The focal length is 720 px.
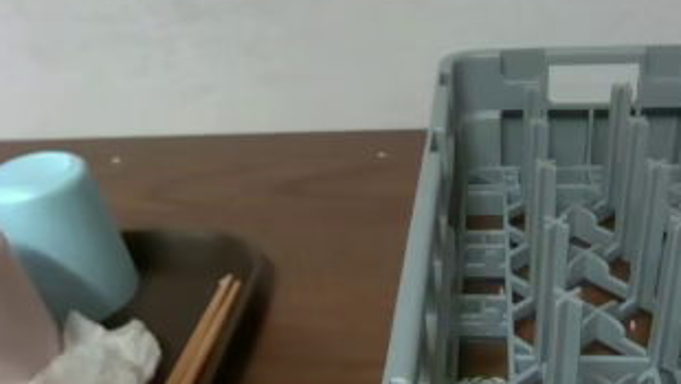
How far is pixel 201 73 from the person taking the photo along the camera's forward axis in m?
0.626

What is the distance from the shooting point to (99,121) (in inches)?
26.10

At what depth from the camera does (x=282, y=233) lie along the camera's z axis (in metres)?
0.485

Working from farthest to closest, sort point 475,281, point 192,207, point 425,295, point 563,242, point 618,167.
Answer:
point 192,207 > point 618,167 > point 475,281 > point 563,242 > point 425,295

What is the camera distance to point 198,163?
0.598 meters

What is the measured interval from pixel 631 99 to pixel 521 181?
0.293ft

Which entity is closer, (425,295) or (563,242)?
(425,295)

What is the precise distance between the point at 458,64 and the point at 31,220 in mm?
267

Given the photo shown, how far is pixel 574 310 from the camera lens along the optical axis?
0.240 metres

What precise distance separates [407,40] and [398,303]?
0.383 metres

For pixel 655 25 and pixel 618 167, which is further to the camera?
pixel 655 25

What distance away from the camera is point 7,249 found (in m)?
0.347

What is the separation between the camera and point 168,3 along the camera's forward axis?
60.2 centimetres

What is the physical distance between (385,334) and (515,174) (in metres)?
0.161

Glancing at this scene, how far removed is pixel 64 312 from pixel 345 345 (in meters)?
0.159

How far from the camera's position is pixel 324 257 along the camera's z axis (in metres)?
0.451

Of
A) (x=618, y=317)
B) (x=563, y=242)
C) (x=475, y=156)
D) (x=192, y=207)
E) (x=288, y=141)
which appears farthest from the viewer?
(x=288, y=141)

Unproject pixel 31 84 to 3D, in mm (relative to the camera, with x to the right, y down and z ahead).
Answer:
(-269, -94, 657)

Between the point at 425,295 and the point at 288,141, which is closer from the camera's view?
the point at 425,295

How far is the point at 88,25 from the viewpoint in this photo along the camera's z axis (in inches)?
24.45

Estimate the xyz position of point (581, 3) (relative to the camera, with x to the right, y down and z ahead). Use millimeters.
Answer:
(188, -148, 547)

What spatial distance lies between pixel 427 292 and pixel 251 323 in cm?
17.1

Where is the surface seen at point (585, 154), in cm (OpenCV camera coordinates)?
(16.7, -2.5, 47.2)
